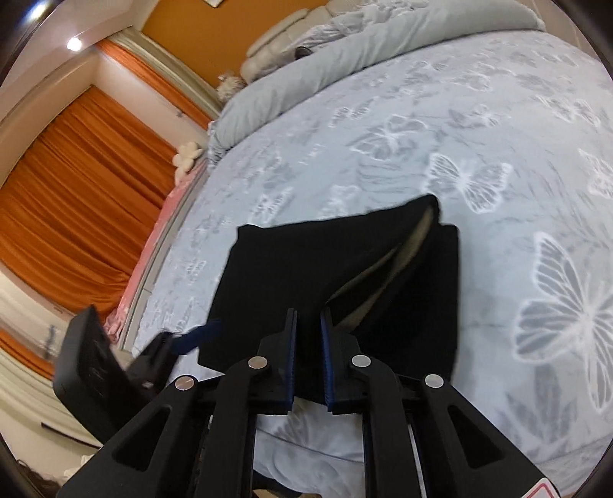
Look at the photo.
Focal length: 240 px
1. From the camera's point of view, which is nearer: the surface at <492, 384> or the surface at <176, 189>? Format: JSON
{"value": "surface at <492, 384>"}
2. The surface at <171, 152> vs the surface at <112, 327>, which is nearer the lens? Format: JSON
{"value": "surface at <112, 327>"}
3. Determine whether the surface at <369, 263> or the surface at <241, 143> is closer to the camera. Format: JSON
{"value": "surface at <369, 263>"}
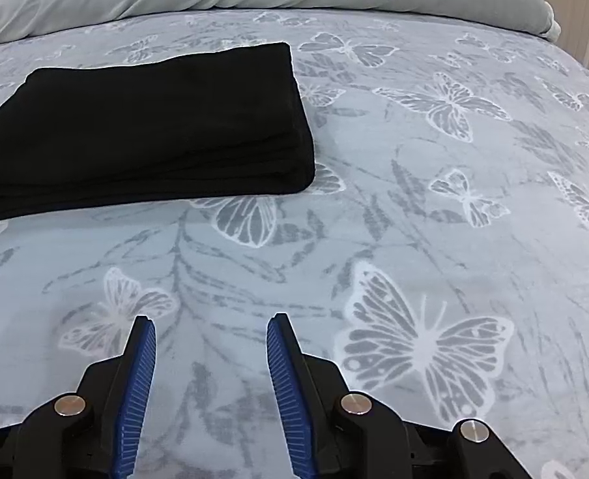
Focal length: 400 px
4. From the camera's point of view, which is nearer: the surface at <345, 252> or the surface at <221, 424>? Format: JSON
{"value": "surface at <221, 424>"}
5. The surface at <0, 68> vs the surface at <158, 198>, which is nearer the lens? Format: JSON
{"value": "surface at <158, 198>"}
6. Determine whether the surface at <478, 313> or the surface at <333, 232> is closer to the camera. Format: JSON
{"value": "surface at <478, 313>"}
